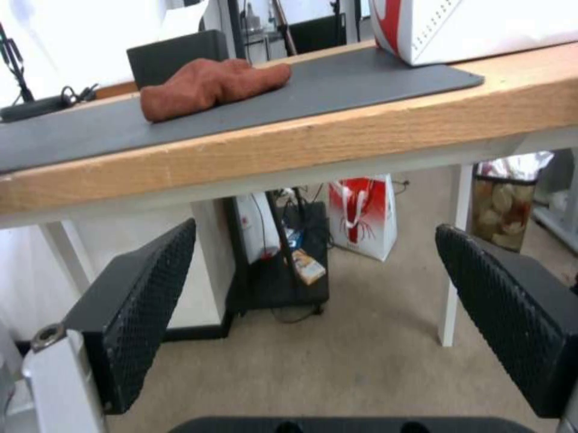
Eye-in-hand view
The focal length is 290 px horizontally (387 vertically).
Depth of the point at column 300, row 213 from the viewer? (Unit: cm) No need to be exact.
Close to 153 cm.
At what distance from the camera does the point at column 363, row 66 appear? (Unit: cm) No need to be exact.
The point at column 363, row 66 sits about 35 cm away.
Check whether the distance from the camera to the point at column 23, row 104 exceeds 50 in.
No
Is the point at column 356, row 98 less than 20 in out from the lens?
Yes
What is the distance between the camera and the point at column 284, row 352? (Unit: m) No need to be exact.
1.06 m.
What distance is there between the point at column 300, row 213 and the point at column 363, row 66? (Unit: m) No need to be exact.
Just about 1.19 m.
